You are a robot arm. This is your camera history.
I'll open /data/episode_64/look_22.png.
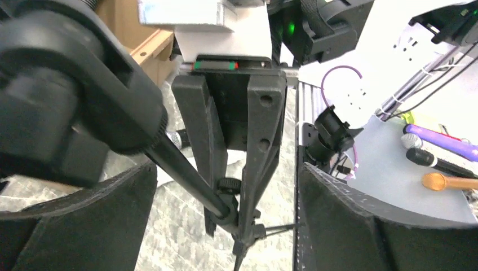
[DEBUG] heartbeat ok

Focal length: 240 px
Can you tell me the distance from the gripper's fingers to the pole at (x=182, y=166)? Measured at the fingertips, my distance to the pole at (x=182, y=166) is 1.8 in.
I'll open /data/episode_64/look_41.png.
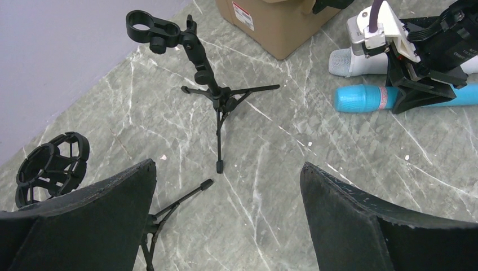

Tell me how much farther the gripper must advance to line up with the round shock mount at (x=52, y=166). Only counting the approach direction, the round shock mount at (x=52, y=166) is forward of the fingertip plane by 2.1 in.
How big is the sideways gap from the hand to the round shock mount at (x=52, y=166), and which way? In the left-right direction, the round shock mount at (x=52, y=166) is displaced from the claw by 7.5 in to the left.
